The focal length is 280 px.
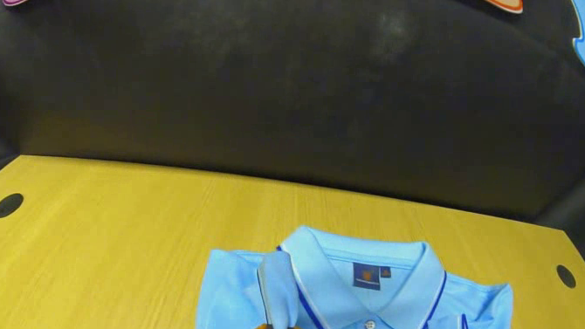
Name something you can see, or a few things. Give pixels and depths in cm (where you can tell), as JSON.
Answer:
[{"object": "wooden counter", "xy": [76, 293], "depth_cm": 15.3}, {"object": "sleeve", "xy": [278, 293]}]

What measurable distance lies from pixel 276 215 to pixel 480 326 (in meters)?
0.235

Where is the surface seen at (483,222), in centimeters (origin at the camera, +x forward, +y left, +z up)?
(32.6, -27.6, -7.9)

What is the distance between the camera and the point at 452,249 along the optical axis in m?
0.266

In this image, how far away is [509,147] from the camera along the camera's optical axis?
28.4 centimetres

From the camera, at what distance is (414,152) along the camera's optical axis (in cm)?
30.4

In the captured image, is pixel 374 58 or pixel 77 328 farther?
pixel 374 58

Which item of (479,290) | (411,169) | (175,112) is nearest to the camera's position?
(479,290)

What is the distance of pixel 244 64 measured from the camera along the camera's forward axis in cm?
24.8

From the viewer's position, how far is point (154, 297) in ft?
0.557

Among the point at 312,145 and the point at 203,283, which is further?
the point at 312,145

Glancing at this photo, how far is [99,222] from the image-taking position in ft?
0.751

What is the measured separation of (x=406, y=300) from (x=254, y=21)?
30.2 cm

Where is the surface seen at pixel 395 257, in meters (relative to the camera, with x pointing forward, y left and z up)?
(0.233, -0.098, -0.095)

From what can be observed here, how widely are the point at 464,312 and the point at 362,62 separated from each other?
0.902 feet

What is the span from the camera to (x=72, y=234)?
0.683 ft

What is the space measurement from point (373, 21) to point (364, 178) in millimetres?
205

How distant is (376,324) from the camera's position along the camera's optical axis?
16.9 centimetres
